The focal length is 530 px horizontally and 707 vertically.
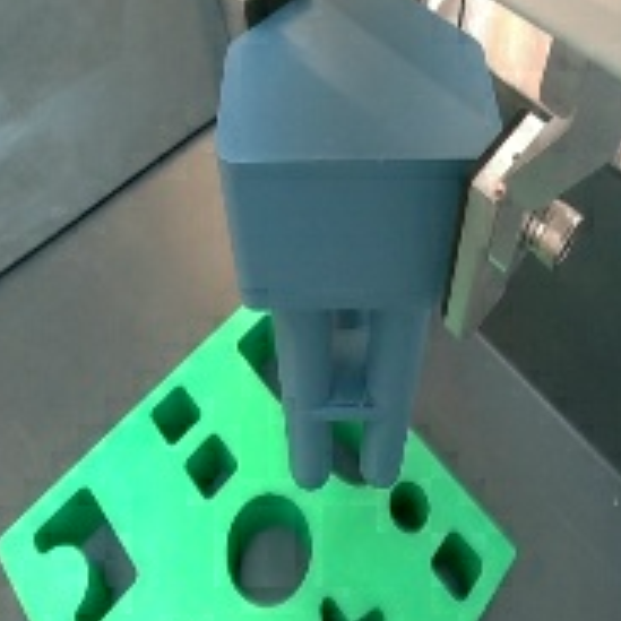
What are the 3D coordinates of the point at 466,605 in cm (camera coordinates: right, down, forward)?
(9.3, 13.2, 30.9)

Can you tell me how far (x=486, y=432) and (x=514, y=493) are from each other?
0.133 ft

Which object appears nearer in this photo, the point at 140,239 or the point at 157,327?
the point at 157,327

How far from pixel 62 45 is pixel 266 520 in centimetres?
37.5

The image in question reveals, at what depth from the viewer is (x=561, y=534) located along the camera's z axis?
0.377 m

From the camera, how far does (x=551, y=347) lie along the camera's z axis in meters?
0.398

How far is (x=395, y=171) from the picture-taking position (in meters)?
0.119

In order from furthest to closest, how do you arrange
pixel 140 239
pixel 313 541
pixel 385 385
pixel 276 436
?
1. pixel 140 239
2. pixel 276 436
3. pixel 313 541
4. pixel 385 385

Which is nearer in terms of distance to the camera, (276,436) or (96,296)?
(276,436)

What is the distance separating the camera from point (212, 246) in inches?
19.47

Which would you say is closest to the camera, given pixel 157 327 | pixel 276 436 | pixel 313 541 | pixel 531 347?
pixel 313 541

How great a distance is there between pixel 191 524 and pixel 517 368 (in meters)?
0.274

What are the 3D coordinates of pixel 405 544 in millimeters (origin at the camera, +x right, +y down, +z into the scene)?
(59, 109, 324)

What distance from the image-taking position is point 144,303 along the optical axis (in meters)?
0.465

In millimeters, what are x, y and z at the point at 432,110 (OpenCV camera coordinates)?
(29, -36, 125)

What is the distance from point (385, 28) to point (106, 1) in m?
0.455

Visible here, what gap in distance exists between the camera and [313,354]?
165mm

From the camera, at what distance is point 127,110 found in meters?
0.532

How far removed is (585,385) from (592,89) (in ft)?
1.142

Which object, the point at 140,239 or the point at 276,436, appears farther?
the point at 140,239

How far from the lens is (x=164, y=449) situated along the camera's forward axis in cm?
35.2

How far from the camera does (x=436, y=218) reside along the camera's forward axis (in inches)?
4.94

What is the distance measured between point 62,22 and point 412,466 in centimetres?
42.6
